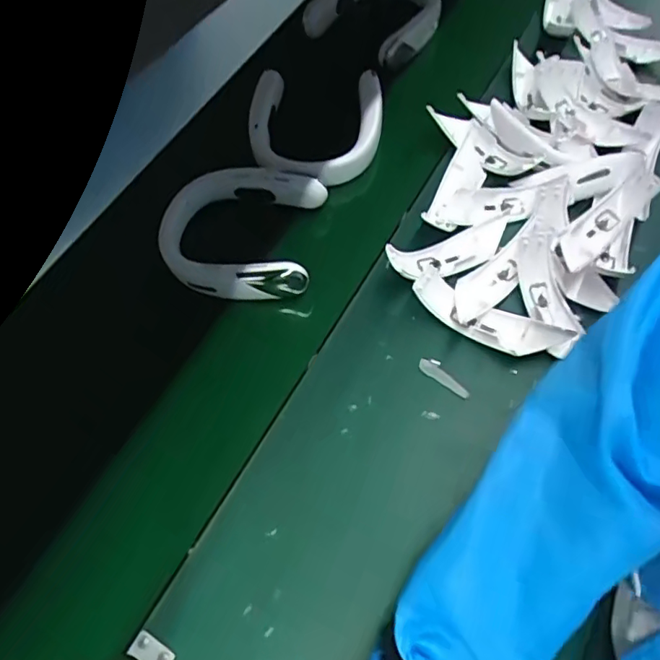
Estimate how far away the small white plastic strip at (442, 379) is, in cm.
62.0
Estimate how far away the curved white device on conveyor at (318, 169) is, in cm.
77.8
